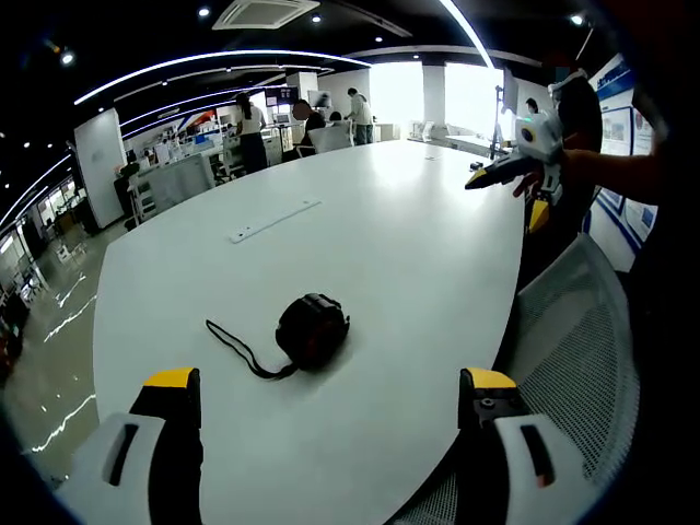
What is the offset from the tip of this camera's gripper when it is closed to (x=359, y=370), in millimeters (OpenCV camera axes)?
(19, 73, 157)

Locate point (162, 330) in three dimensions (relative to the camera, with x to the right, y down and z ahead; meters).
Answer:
(-0.322, 0.116, 0.313)

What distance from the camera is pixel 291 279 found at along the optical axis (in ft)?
1.36

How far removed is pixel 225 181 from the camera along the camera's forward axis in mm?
3146

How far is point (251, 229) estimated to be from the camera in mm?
578

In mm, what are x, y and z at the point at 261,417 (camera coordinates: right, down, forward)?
(-94, 179, 221)

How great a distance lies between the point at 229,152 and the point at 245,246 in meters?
3.10

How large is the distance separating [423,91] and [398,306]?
5.66 m

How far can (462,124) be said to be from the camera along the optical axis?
3.77 m

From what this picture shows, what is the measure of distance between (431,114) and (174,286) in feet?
18.42

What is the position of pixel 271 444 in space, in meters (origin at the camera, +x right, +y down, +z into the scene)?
(-0.078, 0.200, 0.194)

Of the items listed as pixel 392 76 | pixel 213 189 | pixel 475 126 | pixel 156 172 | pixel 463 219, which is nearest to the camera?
pixel 463 219

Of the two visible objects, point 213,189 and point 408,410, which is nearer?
point 408,410

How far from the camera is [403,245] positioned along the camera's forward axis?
487mm

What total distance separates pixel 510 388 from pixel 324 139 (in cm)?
178.1

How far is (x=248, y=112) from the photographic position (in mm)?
2437

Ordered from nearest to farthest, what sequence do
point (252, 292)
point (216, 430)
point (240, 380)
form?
1. point (216, 430)
2. point (240, 380)
3. point (252, 292)

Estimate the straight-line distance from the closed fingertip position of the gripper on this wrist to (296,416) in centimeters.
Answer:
16.8

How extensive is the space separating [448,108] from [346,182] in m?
4.87

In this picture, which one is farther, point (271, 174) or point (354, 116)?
point (354, 116)

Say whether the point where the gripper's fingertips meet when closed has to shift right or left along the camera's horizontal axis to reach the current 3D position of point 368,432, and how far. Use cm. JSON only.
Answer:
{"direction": "right", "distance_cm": 2.6}

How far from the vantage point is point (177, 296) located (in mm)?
381

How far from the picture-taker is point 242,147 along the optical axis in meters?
2.64

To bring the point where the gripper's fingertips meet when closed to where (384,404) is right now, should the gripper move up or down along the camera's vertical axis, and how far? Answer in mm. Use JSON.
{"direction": "down", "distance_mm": 103}

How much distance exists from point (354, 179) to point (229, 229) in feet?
1.70

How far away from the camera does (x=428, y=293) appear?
1.217 feet
